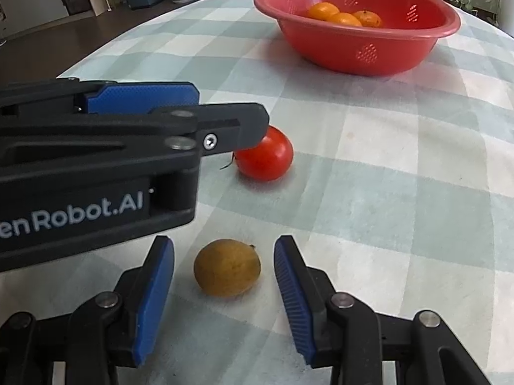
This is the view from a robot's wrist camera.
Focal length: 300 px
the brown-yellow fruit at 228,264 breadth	0.028 m
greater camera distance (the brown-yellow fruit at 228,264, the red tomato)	The red tomato
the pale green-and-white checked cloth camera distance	0.139 m
